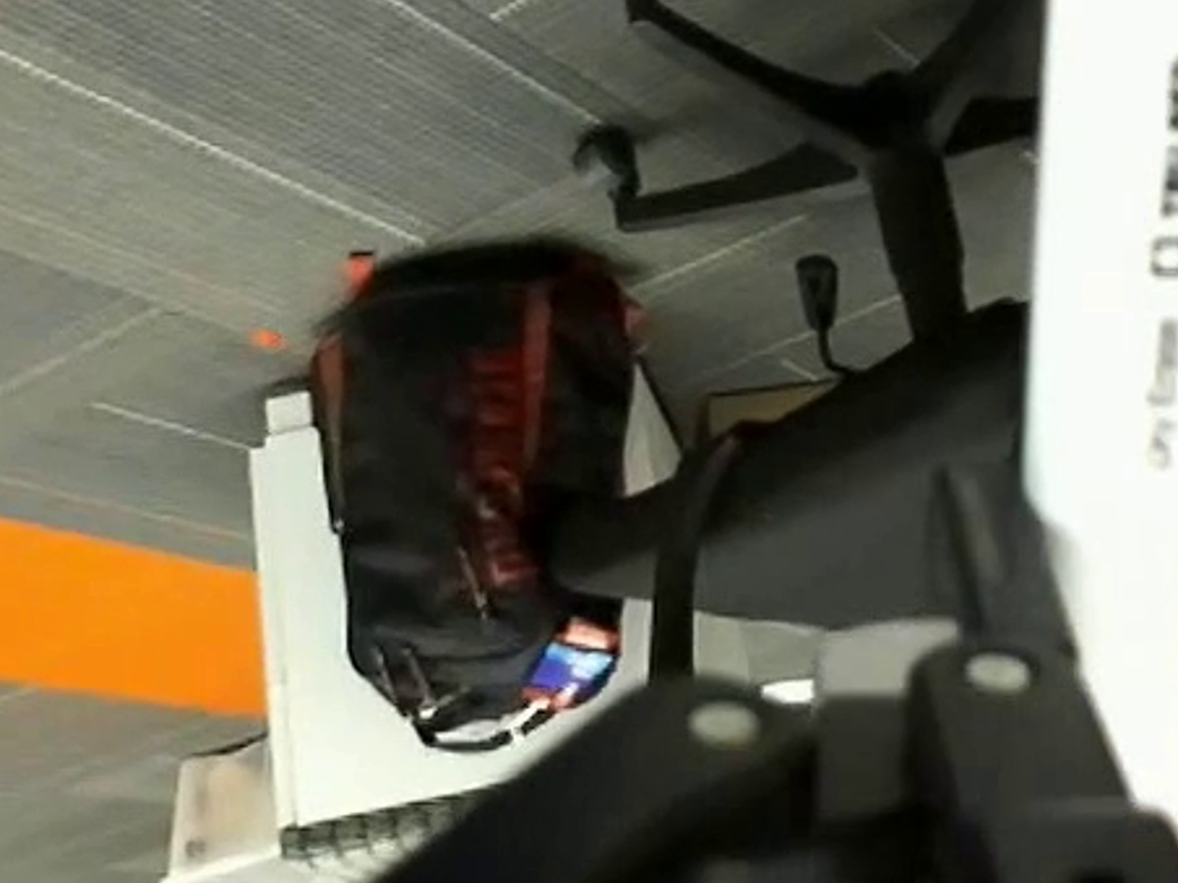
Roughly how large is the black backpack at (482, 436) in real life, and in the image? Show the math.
True span ≈ 57.1 cm
Opposite edges: (460, 247), (517, 736)
Span in the image = √((517 − 460)² + (736 − 247)²) = 492 px
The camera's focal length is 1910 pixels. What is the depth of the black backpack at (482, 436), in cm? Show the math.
Depth = focal length × true span / span in the image = 1910 × 57.1 / 492 = 221.7 cm
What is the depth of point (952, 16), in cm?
187.5
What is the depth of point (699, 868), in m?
0.110
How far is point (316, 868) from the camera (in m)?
2.478
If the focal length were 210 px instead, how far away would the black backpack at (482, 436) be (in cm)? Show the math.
Depth = focal length × true span / span in the image = 210 × 57.1 / 492 = 24.4 cm
